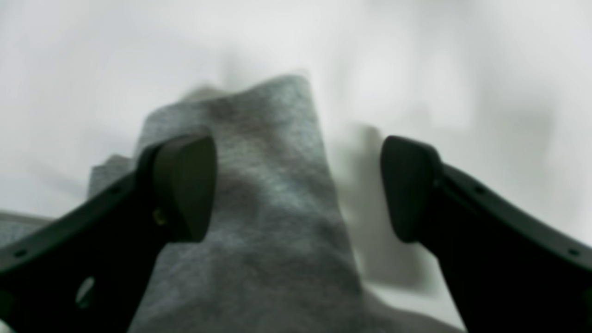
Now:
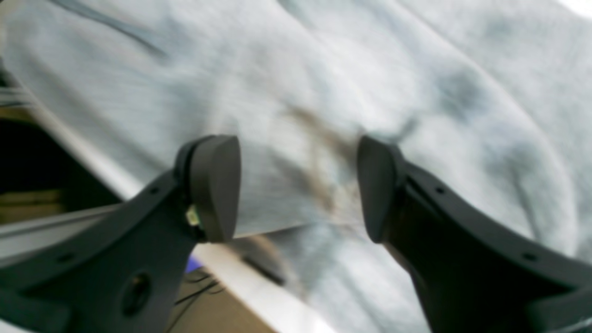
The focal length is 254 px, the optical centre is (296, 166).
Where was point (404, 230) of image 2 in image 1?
on the gripper
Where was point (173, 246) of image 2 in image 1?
on the gripper
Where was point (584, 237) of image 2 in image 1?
out of view
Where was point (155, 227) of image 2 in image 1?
on the gripper
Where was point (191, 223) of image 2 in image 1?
on the gripper
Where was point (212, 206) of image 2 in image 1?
on the gripper
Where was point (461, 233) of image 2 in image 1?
on the gripper
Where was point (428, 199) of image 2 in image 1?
on the gripper
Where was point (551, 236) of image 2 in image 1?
out of view
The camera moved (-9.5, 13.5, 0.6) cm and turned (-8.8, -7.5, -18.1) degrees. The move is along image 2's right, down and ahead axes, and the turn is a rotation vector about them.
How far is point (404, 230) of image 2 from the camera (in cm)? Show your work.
In image 1: it moves with the camera, so can't triangulate
Depth by eye ≈ 8.1 cm
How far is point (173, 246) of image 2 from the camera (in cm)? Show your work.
In image 1: it moves with the camera, so can't triangulate
Depth by eye ≈ 7.9 cm
